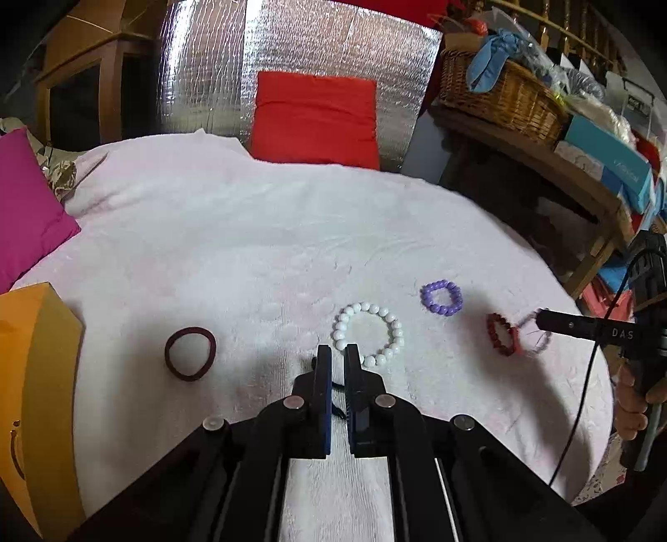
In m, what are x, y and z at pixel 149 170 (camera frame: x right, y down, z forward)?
(-0.365, -0.231, 0.372)

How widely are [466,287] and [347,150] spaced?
0.56 m

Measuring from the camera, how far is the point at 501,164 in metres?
0.75

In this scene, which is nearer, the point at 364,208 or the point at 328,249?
the point at 328,249

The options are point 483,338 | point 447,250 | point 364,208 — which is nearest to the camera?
point 483,338

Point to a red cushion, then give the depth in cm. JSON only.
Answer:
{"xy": [315, 118], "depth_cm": 64.1}

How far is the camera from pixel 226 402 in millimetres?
160

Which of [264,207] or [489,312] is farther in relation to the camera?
[264,207]

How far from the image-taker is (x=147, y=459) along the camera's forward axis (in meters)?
0.11

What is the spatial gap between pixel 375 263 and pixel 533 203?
2.621 feet

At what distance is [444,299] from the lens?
10.80 inches

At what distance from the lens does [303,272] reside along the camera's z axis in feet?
0.87

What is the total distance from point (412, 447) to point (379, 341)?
0.16m

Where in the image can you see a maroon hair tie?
[170,355]

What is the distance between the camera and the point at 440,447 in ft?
0.21

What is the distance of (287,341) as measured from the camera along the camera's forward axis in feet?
0.68

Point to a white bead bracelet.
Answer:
[392,318]

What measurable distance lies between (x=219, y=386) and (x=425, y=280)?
0.25 metres

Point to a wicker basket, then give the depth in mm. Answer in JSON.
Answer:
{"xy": [500, 96], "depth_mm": 437}

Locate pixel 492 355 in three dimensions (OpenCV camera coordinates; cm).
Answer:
(16.9, 7.3, 22.8)

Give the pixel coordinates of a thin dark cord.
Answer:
[337, 386]

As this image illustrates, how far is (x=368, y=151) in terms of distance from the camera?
2.320ft

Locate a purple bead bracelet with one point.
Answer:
(426,295)
